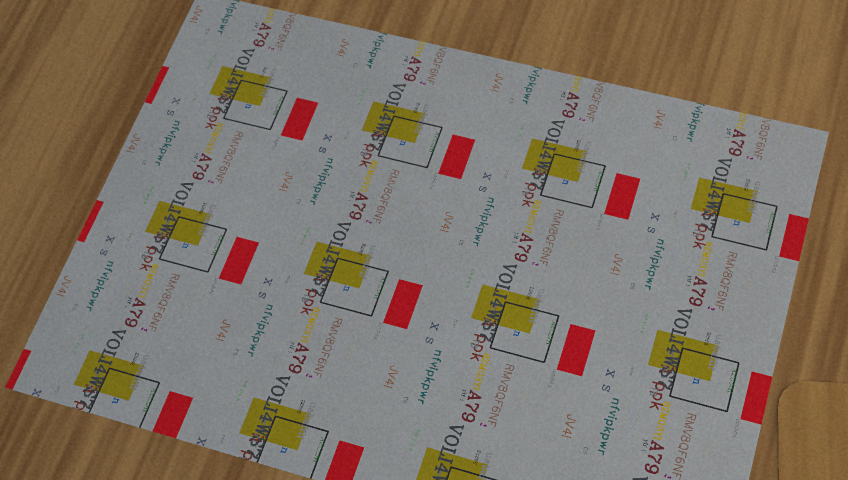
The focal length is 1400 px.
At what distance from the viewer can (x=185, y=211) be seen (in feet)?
1.996

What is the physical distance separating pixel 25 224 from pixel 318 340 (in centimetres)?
14.5

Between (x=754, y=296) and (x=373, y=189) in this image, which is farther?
(x=373, y=189)

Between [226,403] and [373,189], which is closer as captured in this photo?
[226,403]

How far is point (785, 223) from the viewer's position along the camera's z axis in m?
0.583

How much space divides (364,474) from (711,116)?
217 millimetres

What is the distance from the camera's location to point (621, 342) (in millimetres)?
563

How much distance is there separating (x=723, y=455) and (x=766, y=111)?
0.524 ft

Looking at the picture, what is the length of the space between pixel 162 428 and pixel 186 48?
18.7 centimetres

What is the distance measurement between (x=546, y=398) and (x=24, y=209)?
24.5cm

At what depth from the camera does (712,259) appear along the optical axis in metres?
0.577

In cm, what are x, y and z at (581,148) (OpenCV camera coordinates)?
(6.8, -4.0, 60.7)

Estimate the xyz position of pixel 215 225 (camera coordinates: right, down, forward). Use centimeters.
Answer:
(-9.0, -0.6, 60.4)

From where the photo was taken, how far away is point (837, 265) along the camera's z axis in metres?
0.572

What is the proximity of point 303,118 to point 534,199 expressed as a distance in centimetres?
11.1

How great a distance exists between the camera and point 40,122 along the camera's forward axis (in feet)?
2.089

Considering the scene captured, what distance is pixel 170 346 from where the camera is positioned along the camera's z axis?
578mm

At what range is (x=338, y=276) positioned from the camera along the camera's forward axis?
0.588 metres

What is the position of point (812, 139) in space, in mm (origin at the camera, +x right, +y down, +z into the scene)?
(167, -43, 600)

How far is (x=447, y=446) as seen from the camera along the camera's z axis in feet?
1.800
